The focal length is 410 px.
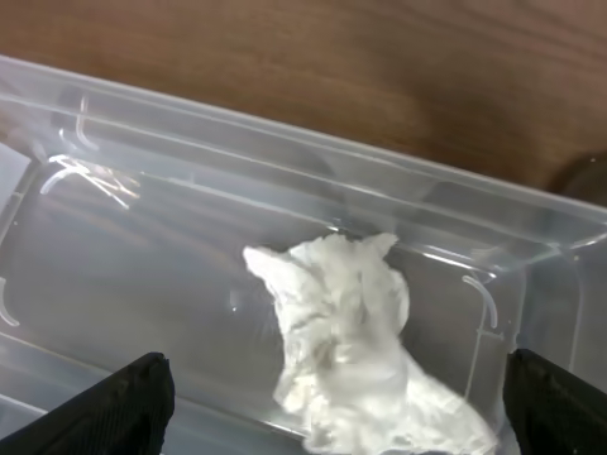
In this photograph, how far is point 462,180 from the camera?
13.8 cm

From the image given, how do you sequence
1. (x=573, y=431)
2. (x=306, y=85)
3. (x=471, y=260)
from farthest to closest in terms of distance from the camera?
(x=306, y=85), (x=471, y=260), (x=573, y=431)

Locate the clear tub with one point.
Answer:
(118,253)

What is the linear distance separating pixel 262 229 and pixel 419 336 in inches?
4.21

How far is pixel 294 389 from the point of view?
0.19m

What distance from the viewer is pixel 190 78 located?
28.6cm

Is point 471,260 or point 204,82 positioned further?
point 204,82

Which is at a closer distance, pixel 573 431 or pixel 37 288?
pixel 573 431

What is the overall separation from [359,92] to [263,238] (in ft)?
0.38

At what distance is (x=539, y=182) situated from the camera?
236 mm

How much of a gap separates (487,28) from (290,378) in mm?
255

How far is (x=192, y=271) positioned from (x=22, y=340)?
0.347 ft

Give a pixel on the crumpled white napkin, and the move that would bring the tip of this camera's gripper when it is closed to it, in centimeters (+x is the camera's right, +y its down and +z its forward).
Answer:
[345,334], offset (1.4, 1.6, 9.4)

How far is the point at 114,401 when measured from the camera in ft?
0.25

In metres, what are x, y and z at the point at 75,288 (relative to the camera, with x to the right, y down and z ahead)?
(-0.134, 0.036, 0.251)

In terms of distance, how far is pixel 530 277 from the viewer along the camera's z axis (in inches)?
8.17

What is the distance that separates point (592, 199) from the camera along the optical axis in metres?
0.23

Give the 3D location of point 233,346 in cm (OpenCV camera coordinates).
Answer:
(-3.8, 6.6, 23.0)

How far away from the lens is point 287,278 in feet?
0.68
